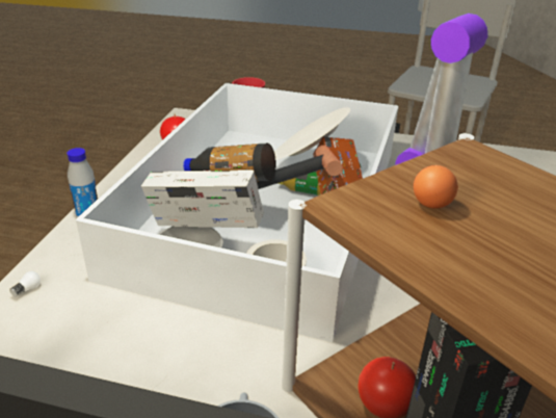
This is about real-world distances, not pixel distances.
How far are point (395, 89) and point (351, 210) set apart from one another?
2230 millimetres

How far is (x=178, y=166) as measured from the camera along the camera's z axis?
1118 millimetres

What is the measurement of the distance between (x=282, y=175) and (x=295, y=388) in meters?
0.388

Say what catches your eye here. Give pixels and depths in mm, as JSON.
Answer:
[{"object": "bottle", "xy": [81, 181], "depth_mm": 970}, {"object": "box", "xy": [204, 199], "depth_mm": 881}, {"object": "bulb", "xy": [26, 283], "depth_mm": 850}]

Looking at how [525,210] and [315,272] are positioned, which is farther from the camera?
[315,272]

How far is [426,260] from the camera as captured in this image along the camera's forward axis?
0.499 meters

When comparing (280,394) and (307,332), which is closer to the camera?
(280,394)

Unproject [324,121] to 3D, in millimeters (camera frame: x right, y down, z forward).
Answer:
(99, -186, 1184)

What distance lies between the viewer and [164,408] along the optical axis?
26.0 centimetres

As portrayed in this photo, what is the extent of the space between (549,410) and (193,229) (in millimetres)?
589

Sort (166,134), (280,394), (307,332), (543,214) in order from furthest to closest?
(166,134) → (307,332) → (280,394) → (543,214)

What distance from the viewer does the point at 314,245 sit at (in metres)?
0.977

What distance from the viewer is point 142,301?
0.854m

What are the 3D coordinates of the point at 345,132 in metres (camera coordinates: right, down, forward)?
(0.153, -0.173, 1.270)

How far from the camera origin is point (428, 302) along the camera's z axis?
46.0 cm

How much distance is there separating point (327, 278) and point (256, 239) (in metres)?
0.278

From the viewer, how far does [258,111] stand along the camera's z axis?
4.292ft

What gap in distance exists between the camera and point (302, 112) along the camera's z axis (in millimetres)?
1275
